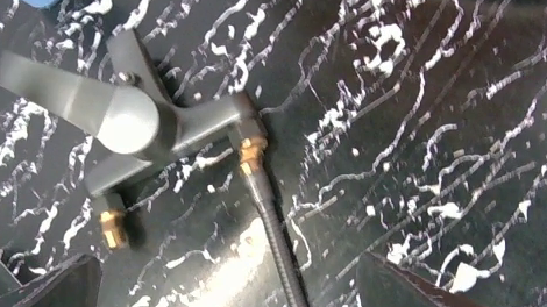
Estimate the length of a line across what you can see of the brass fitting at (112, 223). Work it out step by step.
Real span ≈ 3.4 cm
Edge pixels: (111, 209), (115, 247)
Span in pixels = √((115 − 111)² + (247 − 209)²) = 38 px
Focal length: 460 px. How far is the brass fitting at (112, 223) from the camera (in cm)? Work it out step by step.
Depth = focal length × real span ÷ span in pixels = 460 × 3.4 ÷ 38 = 41.2 cm
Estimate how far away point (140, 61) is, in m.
0.413
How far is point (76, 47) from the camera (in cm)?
49.1
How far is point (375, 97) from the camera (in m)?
0.364
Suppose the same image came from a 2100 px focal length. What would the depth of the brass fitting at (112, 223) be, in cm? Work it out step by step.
Depth = focal length × real span ÷ span in pixels = 2100 × 3.4 ÷ 38 = 187.9 cm
